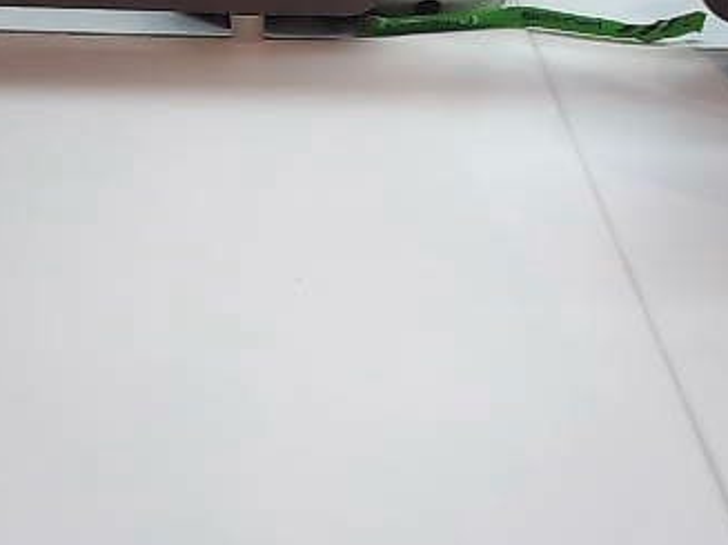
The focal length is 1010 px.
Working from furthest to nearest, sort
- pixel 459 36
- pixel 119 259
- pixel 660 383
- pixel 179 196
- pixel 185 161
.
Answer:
pixel 459 36, pixel 185 161, pixel 179 196, pixel 119 259, pixel 660 383

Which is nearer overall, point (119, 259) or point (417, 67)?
point (119, 259)

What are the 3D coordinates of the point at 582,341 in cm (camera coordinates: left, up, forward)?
(-8.5, -2.7, 40.3)

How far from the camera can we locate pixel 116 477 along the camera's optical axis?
0.33 m

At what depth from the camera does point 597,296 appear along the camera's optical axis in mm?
430

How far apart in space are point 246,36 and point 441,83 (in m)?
0.15

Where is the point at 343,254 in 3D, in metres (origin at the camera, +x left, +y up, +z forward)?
(0.009, 0.008, 0.453)

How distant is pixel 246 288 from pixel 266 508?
12.8 cm

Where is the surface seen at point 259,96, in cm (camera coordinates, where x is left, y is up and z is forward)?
(6.3, 10.6, 60.6)

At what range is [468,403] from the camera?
1.206ft

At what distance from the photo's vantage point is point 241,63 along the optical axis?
0.65 metres

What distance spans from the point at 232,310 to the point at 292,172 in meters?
0.13

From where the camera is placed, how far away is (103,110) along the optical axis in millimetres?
582

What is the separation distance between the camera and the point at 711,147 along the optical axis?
0.56 meters

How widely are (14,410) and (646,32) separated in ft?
1.72

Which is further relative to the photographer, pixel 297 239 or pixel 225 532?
pixel 297 239

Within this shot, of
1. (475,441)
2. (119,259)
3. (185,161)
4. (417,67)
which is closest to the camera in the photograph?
(475,441)

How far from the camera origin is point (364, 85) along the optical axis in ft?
2.05

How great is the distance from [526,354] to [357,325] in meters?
0.07

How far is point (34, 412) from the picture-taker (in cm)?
35.4

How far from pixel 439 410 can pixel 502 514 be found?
5.2cm

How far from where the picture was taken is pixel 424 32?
28.16 inches

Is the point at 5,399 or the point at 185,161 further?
the point at 185,161
